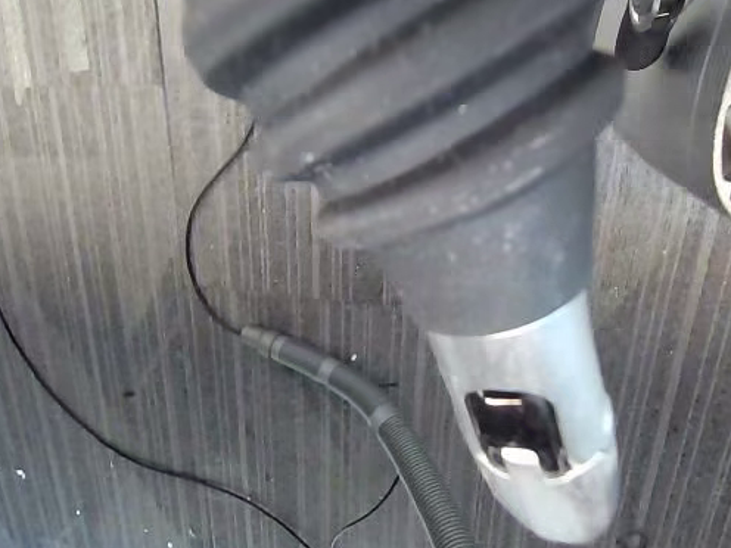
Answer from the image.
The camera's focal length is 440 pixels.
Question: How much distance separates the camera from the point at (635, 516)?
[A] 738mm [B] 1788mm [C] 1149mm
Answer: [A] 738mm

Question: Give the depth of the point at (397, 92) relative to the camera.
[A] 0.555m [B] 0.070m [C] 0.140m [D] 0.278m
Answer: [B] 0.070m

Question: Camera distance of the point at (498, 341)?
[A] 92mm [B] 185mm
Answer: [A] 92mm

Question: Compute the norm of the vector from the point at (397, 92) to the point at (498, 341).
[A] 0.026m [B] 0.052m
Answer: [B] 0.052m

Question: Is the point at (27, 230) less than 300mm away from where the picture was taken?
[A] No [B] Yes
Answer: [A] No

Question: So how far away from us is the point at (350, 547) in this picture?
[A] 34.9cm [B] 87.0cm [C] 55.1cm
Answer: [B] 87.0cm

